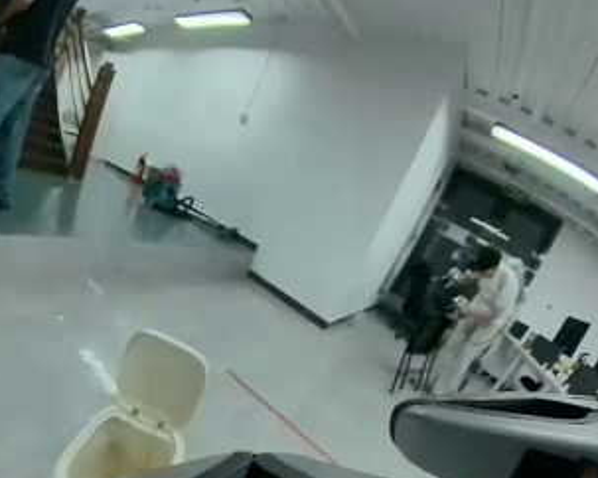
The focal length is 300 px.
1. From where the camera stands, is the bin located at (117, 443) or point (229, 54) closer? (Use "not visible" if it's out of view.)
The bin located at (117, 443)
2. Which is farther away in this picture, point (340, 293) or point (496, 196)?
Point (496, 196)
